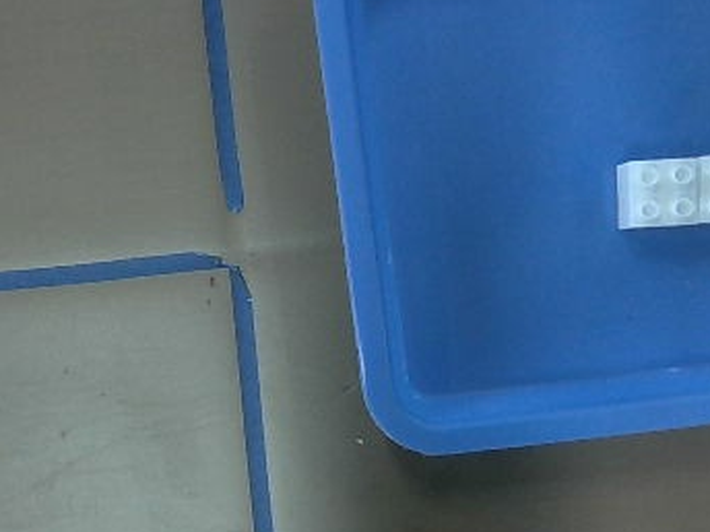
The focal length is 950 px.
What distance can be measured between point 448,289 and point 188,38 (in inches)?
7.32

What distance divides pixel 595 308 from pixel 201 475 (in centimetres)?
22.1

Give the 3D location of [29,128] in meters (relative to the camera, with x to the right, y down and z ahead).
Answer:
(-0.170, -0.072, 0.492)

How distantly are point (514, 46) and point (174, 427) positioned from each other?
0.262m

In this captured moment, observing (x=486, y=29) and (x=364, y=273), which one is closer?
(x=364, y=273)

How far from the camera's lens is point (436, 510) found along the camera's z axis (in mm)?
496

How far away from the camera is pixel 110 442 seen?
19.36 inches

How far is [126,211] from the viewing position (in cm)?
49.3

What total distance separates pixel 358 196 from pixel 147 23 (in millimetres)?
145

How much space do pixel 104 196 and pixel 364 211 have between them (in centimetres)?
13.8

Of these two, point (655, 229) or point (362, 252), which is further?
point (655, 229)

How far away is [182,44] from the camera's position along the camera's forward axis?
1.619ft

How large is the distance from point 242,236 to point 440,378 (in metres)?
0.126

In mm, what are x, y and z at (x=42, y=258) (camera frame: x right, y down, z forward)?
(-164, -4, 491)

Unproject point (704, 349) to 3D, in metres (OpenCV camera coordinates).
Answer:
(0.176, 0.043, 0.498)

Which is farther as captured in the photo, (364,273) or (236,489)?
(236,489)

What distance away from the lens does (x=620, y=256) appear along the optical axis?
49.8 cm

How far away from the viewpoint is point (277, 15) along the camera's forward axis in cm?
49.5

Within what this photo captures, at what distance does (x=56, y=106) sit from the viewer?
0.492 m

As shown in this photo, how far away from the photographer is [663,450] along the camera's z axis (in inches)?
19.64

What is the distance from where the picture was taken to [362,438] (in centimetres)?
49.5
